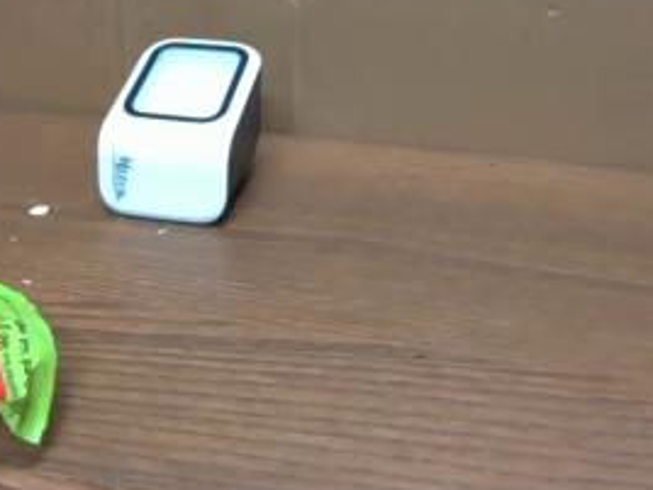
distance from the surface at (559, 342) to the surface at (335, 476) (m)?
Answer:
About 0.151 m.
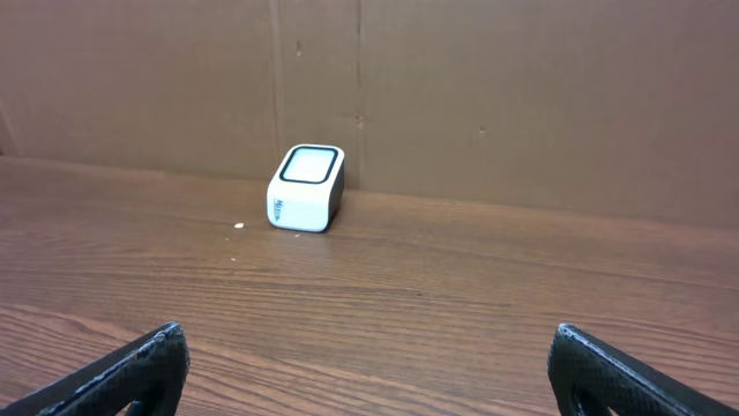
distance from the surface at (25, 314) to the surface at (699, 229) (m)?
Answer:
About 0.848 m.
